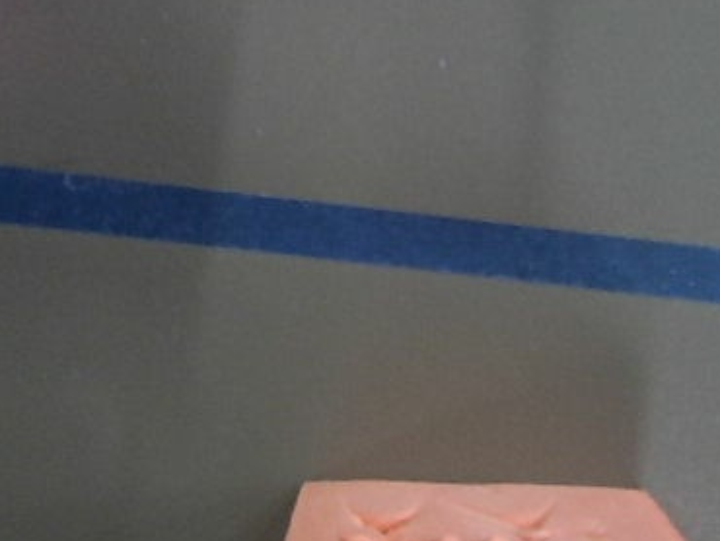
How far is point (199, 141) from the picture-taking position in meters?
0.155

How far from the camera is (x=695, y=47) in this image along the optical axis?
15.1 cm

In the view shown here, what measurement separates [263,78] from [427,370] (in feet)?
0.189

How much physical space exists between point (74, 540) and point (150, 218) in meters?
0.059

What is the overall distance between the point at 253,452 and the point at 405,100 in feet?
0.220

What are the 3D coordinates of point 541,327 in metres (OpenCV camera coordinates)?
(0.032, 0.010, 0.158)

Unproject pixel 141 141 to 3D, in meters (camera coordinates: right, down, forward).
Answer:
(-0.037, -0.022, 0.155)

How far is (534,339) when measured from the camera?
0.158m

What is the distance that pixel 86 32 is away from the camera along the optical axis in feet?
0.502

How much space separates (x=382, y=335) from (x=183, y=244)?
0.038 m

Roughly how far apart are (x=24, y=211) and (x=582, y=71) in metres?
0.098

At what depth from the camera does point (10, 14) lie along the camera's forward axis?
0.502 feet

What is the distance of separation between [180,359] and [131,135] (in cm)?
3.9

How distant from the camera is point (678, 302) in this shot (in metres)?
0.157

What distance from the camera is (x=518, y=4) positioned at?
0.151m

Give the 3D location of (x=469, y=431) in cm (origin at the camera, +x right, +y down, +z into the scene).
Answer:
(2.0, 2.8, 16.0)

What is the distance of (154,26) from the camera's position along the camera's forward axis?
0.153m

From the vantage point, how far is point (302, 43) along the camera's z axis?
6.00 inches
